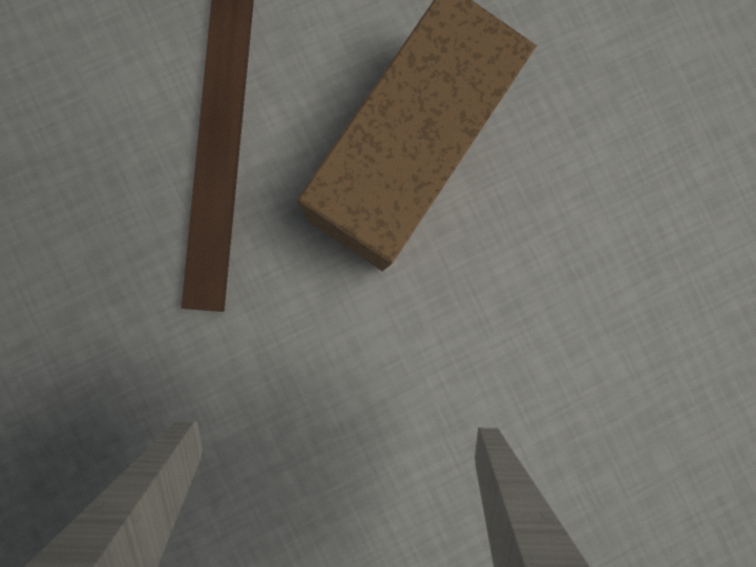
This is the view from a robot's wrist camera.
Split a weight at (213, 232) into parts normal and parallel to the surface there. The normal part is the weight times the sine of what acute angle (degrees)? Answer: 90°
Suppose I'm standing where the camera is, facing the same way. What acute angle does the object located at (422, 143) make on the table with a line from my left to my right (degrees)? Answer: 56°
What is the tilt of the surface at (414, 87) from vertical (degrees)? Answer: 90°
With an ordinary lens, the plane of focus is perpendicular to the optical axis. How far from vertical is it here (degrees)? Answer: 86°
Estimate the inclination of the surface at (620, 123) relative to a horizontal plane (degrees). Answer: 0°
